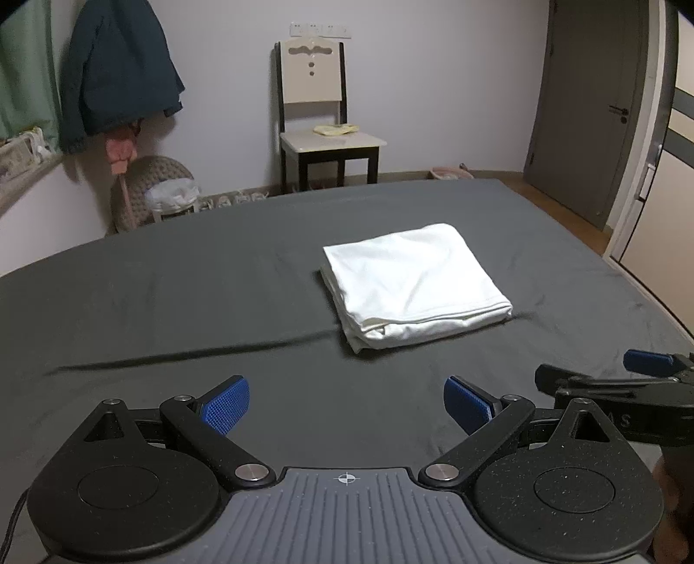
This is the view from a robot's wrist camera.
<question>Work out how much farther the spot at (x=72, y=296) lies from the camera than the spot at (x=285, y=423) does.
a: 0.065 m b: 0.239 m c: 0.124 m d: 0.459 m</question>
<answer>c: 0.124 m</answer>
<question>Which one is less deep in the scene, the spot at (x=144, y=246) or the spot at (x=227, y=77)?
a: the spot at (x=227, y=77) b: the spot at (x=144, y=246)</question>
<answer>b: the spot at (x=144, y=246)</answer>
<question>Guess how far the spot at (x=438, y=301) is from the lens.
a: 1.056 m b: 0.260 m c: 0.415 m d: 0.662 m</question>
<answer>c: 0.415 m</answer>
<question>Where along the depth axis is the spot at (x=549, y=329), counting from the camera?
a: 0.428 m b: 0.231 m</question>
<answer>a: 0.428 m</answer>
